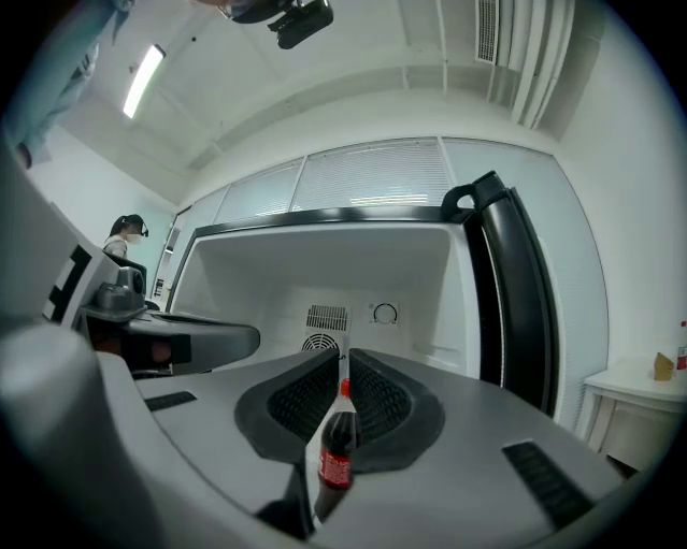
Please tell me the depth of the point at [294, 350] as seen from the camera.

approx. 13.3 inches

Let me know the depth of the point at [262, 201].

approx. 48.6 inches

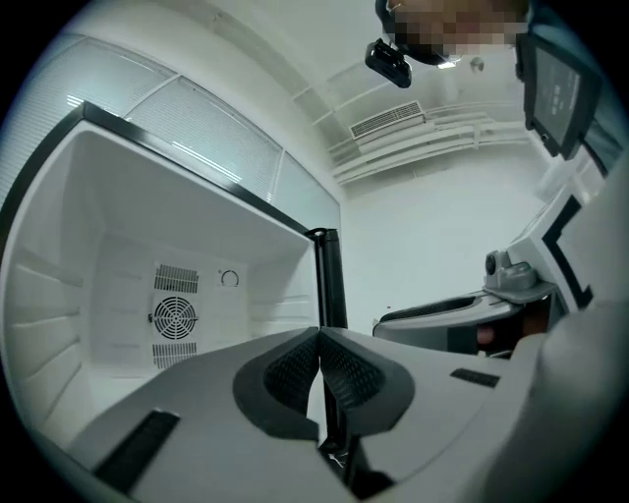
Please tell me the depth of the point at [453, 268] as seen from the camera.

approx. 49.6 inches

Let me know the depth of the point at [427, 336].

approx. 3.0 inches

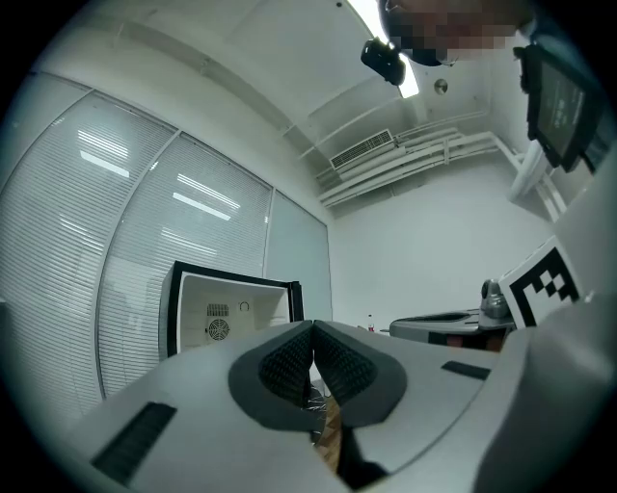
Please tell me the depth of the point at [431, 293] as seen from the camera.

approx. 54.7 inches

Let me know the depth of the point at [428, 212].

approx. 64.9 inches

